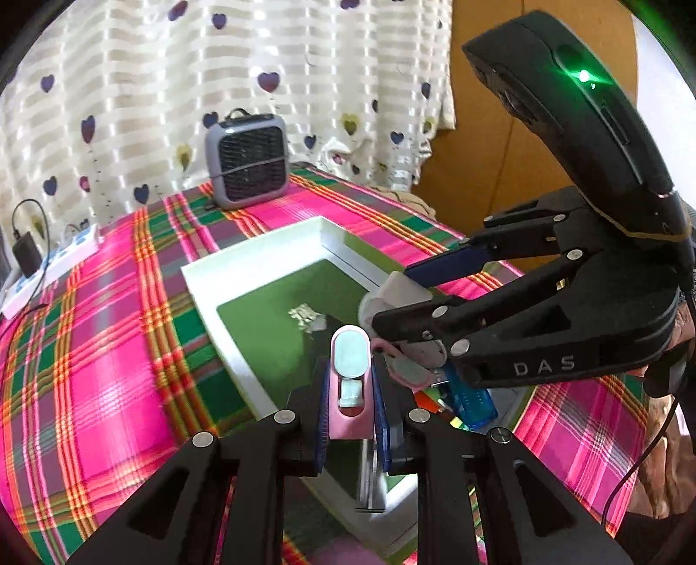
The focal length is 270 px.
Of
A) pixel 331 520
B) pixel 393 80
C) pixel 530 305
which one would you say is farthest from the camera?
pixel 393 80

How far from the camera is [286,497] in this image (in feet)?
0.371

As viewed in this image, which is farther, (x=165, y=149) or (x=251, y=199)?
(x=165, y=149)

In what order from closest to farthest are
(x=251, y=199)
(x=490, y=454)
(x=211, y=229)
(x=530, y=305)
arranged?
(x=490, y=454) → (x=530, y=305) → (x=211, y=229) → (x=251, y=199)

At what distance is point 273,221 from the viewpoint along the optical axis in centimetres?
32.4

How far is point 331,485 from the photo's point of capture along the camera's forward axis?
0.392 ft

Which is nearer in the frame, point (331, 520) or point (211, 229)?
point (331, 520)

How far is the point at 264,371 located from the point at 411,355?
96mm

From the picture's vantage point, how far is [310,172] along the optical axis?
19.11 inches

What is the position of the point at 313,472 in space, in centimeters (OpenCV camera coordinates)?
(-1.0, 5.0, 6.3)

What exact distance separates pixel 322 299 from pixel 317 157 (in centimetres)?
68.4

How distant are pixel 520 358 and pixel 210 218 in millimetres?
388

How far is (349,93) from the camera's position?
62.4 centimetres

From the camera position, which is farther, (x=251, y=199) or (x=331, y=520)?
(x=251, y=199)

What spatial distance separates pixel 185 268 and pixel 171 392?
99mm

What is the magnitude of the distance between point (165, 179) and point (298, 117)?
0.391 metres

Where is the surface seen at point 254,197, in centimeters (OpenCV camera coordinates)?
(-13.2, -13.9, 34.8)

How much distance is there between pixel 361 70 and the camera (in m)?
0.565

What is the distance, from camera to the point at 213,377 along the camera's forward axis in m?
0.164

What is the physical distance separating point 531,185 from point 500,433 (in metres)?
0.917

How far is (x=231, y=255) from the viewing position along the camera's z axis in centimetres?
21.6

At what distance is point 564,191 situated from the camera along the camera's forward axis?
0.109m

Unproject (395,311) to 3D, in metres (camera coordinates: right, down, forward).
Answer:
(0.024, 0.008, 0.132)
